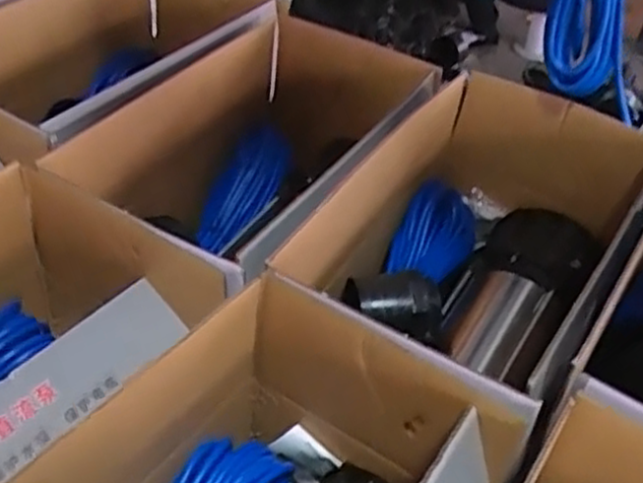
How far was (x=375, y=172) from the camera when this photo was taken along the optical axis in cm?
71.5

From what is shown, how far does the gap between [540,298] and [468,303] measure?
2.91 inches

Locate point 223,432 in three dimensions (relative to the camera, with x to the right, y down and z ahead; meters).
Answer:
(-0.084, 0.162, 0.640)

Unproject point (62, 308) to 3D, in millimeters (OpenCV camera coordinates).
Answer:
(-251, 64, 731)

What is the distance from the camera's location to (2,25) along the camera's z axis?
2.845 ft

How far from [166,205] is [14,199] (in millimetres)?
262

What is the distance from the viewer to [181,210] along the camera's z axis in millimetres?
916

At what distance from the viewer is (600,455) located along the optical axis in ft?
1.650

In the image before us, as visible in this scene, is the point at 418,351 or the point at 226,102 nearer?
the point at 418,351

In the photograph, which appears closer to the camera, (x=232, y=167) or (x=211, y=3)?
(x=232, y=167)

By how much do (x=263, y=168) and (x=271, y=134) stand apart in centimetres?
4.1

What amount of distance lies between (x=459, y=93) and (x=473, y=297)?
218 mm

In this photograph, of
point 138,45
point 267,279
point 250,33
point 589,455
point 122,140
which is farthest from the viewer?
point 138,45

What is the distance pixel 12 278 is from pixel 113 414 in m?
0.272

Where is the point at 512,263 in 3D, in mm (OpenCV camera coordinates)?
(202, 23, 799)

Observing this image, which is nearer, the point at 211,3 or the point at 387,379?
the point at 387,379

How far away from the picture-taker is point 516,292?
0.798 meters

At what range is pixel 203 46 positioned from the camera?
2.696 ft

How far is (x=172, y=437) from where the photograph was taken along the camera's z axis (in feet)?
1.829

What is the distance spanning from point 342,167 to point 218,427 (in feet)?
0.820

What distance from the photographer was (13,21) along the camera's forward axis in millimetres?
876

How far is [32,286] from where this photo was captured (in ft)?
2.307

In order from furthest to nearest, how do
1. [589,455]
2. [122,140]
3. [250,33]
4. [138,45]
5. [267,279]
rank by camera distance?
1. [138,45]
2. [250,33]
3. [122,140]
4. [267,279]
5. [589,455]
